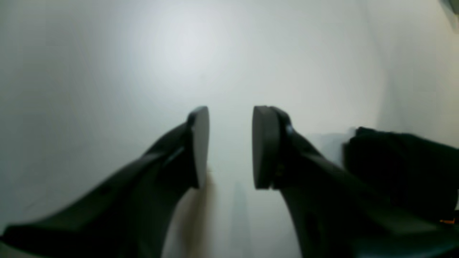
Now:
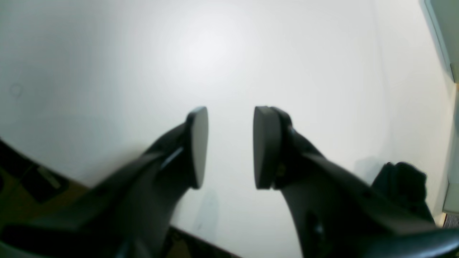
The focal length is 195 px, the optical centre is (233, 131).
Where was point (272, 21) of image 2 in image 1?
out of view
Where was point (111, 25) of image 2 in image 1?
out of view
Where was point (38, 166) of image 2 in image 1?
out of view
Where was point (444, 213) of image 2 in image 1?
out of view
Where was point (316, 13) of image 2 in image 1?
out of view
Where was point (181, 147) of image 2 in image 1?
on the gripper
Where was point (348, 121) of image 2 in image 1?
[328, 82]
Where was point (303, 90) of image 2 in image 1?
[251, 57]
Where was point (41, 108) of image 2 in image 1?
out of view
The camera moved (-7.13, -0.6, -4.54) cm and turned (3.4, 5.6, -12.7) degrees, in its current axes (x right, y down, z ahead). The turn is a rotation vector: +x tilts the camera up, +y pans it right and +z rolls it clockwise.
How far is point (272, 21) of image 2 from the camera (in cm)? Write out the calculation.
Match in image 1: out of view, so can't triangulate
Depth by eye ≈ 21.1 cm
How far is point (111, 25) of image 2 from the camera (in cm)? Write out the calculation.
Match in image 1: out of view, so can't triangulate
Depth by eye ≈ 14.0 cm
